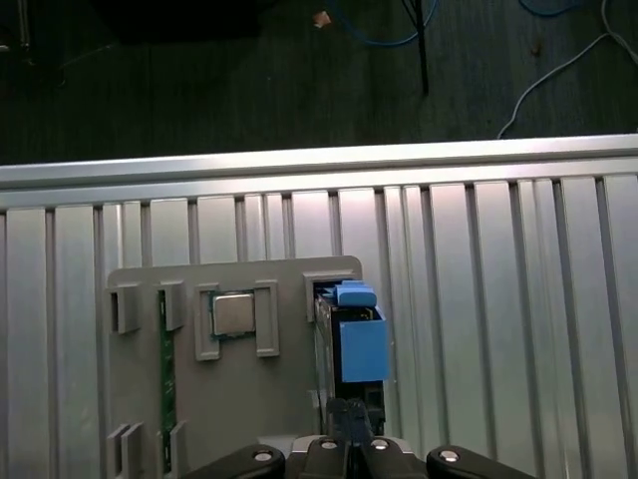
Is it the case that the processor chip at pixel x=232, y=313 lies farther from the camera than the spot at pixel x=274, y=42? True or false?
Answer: false
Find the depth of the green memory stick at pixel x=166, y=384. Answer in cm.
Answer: 28.9 cm or so.
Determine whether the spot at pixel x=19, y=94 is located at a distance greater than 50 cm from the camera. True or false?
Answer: true
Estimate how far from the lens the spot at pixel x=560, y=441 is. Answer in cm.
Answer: Approximately 32.1 cm.
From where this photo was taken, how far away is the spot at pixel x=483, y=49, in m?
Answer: It's 1.188 m away.
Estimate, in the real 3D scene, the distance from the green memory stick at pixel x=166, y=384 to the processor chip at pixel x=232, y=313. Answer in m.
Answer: Straight line: 0.069 m.
